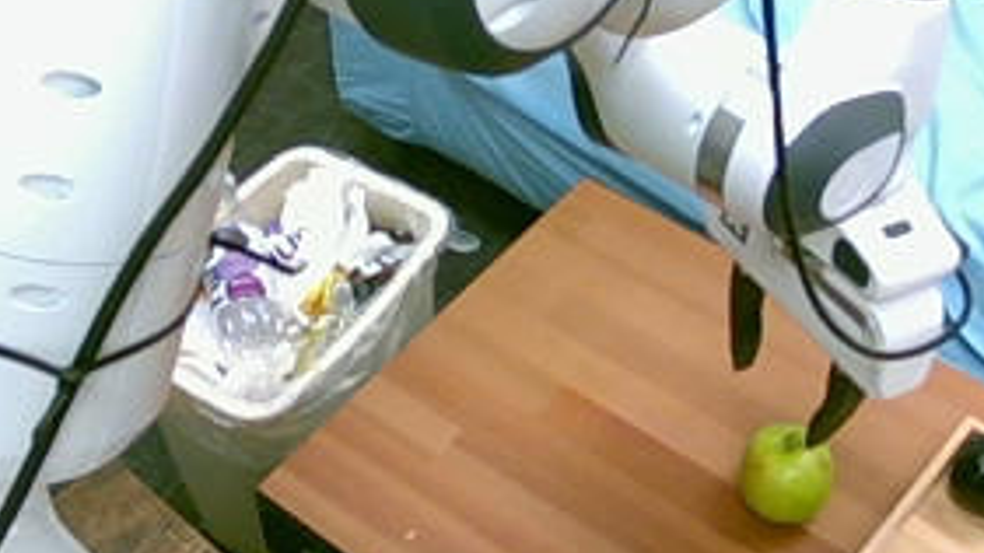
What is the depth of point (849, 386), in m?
0.922
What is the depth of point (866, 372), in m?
0.875
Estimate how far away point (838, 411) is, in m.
0.947
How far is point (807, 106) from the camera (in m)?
0.730
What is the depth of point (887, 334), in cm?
83.6
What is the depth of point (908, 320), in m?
0.835
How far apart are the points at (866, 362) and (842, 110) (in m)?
0.208
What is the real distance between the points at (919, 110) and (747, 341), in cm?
27.0
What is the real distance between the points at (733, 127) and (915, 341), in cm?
20.6
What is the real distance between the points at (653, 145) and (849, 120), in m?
0.109
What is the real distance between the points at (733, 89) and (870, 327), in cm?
20.3
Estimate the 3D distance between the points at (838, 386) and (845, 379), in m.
0.011
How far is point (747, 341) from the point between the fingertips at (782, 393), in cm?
4.5
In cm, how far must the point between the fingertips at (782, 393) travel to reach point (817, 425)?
5.4
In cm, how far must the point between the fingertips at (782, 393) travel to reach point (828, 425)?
5.4
